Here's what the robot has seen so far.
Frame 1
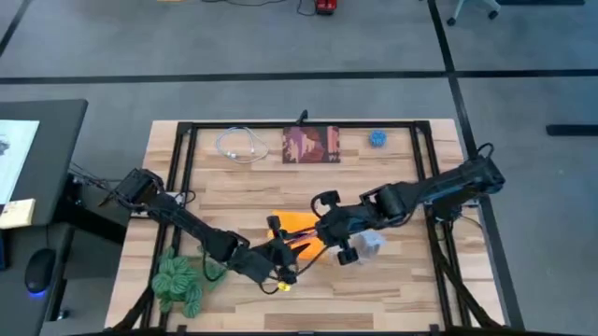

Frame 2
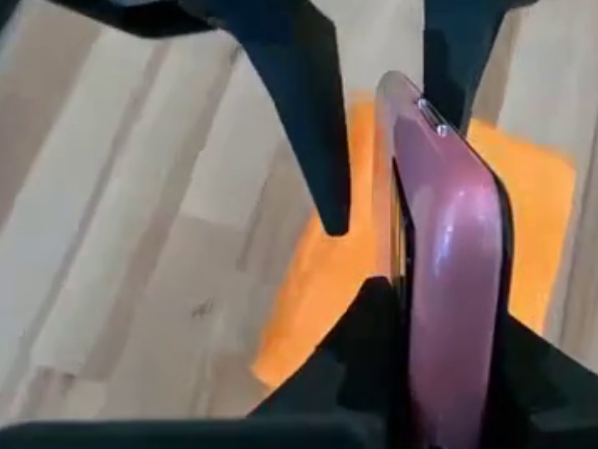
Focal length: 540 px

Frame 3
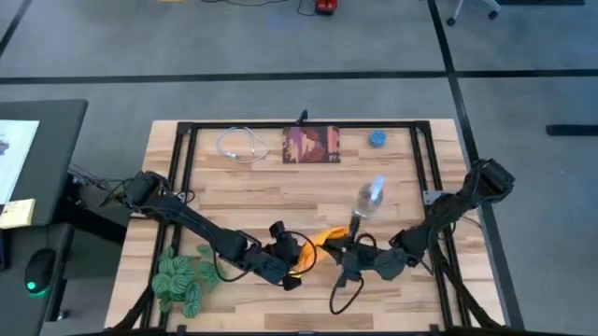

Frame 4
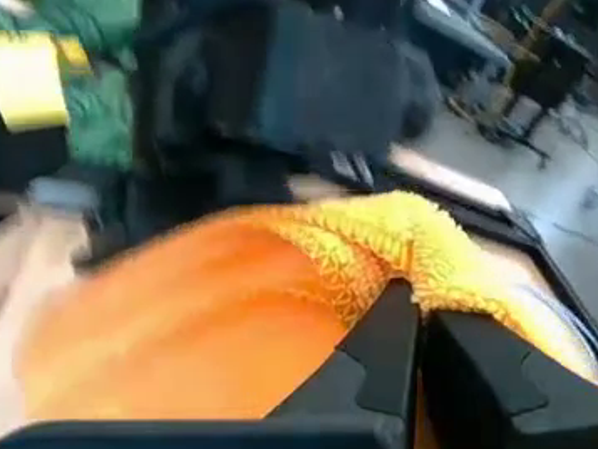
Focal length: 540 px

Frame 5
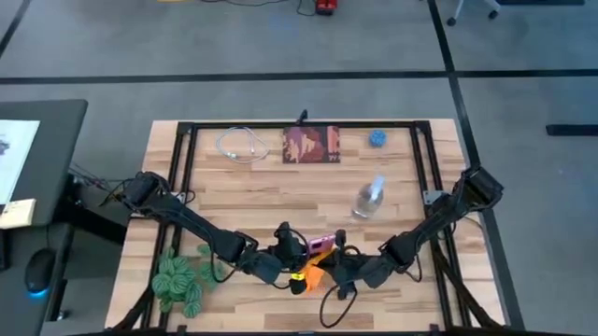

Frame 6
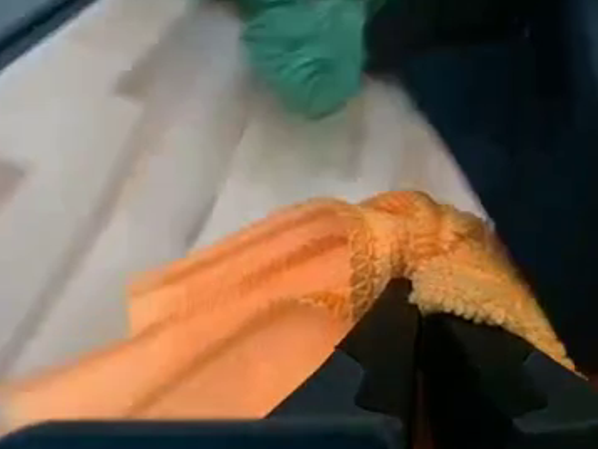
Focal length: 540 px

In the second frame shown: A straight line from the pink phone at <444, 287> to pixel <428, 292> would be 0.1 inches long.
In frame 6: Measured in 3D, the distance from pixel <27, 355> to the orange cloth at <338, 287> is 7.1 inches.
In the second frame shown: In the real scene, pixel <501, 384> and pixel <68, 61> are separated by 14.6 inches, point to point.
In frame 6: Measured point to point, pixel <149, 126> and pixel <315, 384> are 13.2 inches apart.
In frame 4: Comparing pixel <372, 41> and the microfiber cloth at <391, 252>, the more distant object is pixel <372, 41>.
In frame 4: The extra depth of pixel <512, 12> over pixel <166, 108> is 128.7 inches.
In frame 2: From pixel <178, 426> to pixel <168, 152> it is 13.0 inches.
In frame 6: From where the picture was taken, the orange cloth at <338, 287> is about 4.2 inches away.
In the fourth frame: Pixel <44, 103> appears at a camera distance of 6.3 inches.
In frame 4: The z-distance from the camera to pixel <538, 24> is 135.3 inches.
